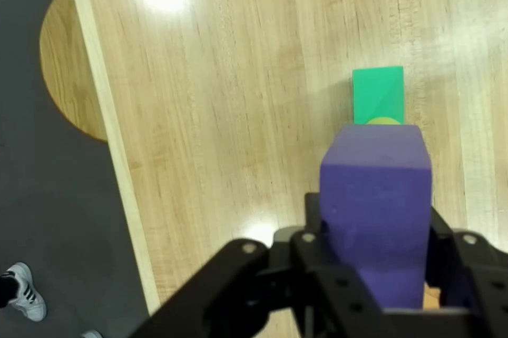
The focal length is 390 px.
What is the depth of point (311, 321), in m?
0.10
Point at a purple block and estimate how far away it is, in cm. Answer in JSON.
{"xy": [377, 214], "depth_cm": 13.5}
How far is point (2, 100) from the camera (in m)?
1.69
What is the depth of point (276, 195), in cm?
40.3
